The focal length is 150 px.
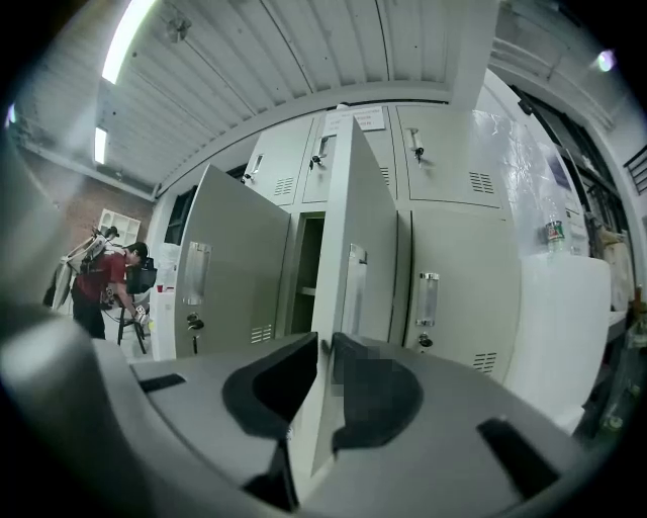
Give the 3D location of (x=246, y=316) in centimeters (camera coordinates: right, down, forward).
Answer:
(-18.4, 12.9, 31.4)

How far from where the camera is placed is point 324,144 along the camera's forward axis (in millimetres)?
444

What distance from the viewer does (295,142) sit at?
492mm

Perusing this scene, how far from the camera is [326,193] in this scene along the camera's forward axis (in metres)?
0.406

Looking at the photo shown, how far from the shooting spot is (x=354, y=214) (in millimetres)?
134

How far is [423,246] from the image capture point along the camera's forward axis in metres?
0.304

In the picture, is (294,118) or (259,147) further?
(294,118)

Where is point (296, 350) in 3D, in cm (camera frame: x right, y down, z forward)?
(-1.7, 5.1, 7.8)

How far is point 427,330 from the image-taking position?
26.8cm

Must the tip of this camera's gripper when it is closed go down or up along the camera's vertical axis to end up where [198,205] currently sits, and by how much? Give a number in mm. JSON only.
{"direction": "up", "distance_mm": 146}

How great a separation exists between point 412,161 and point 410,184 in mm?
81

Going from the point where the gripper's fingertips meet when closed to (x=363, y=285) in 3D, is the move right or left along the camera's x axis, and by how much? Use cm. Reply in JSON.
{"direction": "right", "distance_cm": 4.3}

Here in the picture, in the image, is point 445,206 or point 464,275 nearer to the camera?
point 464,275

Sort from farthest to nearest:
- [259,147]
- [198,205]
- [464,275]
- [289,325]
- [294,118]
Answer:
[294,118]
[259,147]
[289,325]
[464,275]
[198,205]

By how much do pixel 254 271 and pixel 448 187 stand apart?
0.515 meters

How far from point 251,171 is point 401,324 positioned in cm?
73.9

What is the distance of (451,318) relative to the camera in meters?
0.257

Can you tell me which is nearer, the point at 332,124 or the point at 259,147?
the point at 332,124

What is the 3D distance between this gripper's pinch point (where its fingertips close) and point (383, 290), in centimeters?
14.0

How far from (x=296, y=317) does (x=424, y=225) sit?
0.416m

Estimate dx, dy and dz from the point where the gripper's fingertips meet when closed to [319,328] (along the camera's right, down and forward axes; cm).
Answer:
(0.1, 0.2, 0.9)

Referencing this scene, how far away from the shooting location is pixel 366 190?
0.150 meters

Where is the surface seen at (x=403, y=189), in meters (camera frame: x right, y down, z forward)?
(0.191, -0.175, 0.338)

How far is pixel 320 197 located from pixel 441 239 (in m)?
0.321

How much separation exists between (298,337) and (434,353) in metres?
0.326

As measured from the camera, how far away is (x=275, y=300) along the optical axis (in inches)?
15.65

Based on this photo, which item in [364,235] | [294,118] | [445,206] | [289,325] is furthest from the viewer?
[294,118]
